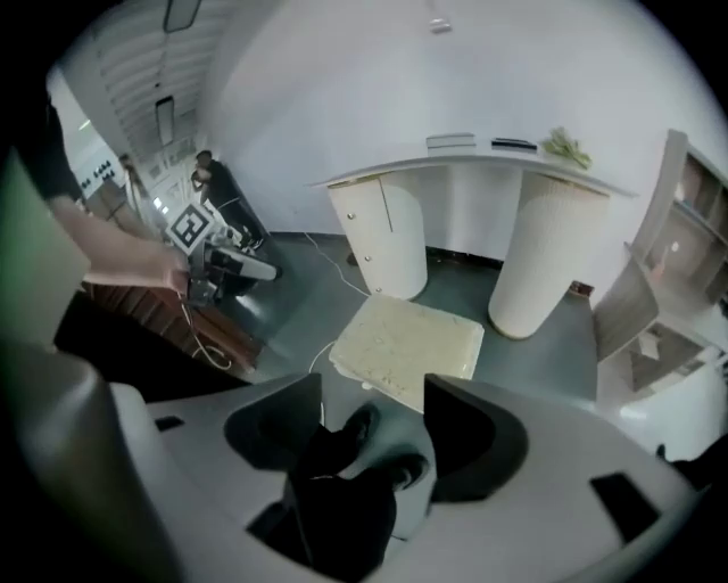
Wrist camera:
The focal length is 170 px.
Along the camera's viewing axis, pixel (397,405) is 692 mm out.
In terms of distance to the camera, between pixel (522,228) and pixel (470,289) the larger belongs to pixel (470,289).
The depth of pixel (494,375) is 645 mm.
